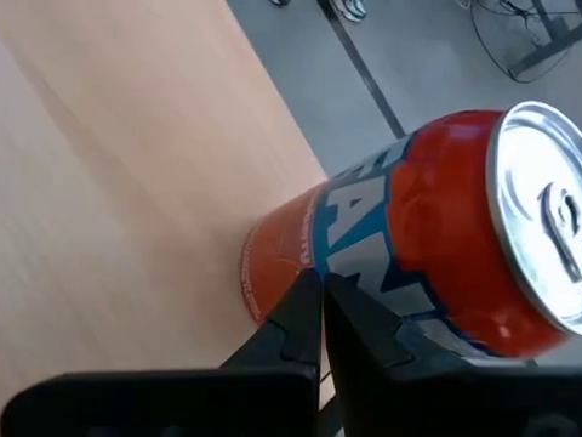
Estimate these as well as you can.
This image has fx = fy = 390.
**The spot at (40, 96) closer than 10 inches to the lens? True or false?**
true

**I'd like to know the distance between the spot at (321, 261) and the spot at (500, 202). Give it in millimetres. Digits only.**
51

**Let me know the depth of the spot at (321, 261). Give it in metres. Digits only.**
0.115

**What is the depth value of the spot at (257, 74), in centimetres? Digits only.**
20.6

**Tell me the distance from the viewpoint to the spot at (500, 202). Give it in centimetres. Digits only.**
8.0

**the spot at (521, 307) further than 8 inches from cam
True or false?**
false

